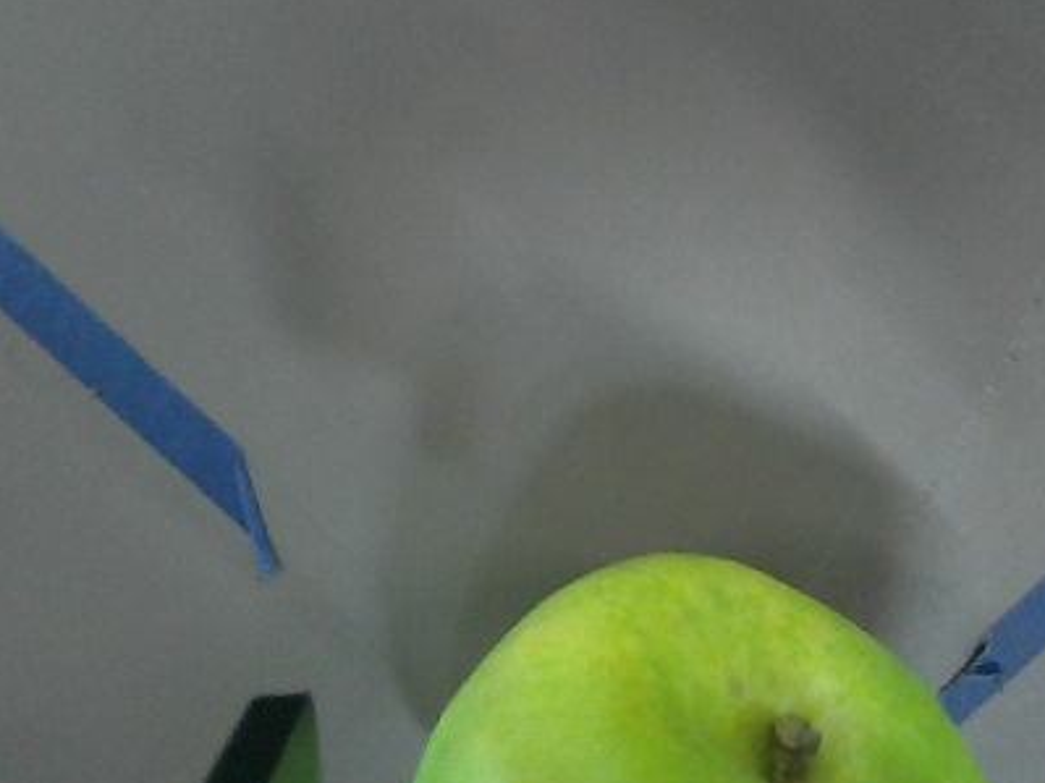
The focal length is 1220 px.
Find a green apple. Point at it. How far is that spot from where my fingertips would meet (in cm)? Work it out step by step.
Where the fingertips would meet: at (679, 716), depth: about 16.0 cm
Green apple: at (679, 737), depth: about 15.3 cm
Ahead = object depth - fingertip depth = 15.3 - 16.0 = -0.7 cm
Right of the fingertips: about 0.0 cm
Down from the fingertips: about 0.0 cm
Total distance = sqrt(ahead^2 + right^2 + down^2) = sqrt((-0.7)^2 + 0.0^2 + 0.0^2) = 0.7 cm
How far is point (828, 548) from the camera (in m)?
0.204
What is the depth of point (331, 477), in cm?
19.8
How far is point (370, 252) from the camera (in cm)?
19.2
